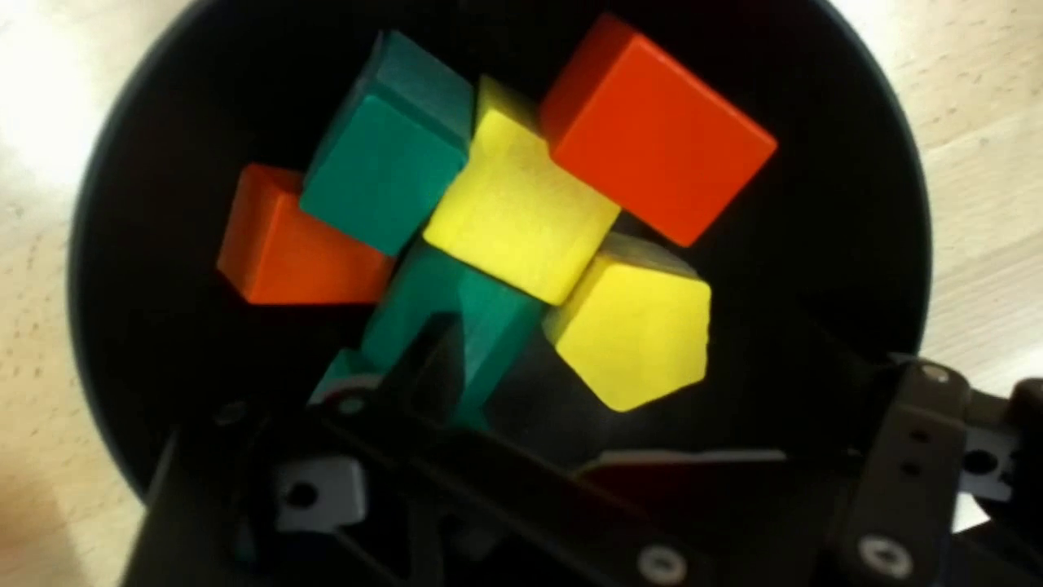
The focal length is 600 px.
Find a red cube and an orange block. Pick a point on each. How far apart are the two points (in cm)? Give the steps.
Red cube: at (668, 139), depth ~ 12.5 cm
Orange block: at (305, 253), depth ~ 13.9 cm
Gap across the image ~ 8.4 cm
Depth gap = 13.9 - 12.5 = 1.4 cm
Straight-line distance = sqrt(gap across the image**2 + depth gap**2) = sqrt(8.4**2 + 1.4**2) = 8.5 cm
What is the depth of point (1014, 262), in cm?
19.5
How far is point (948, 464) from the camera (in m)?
0.085
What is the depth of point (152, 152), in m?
0.119
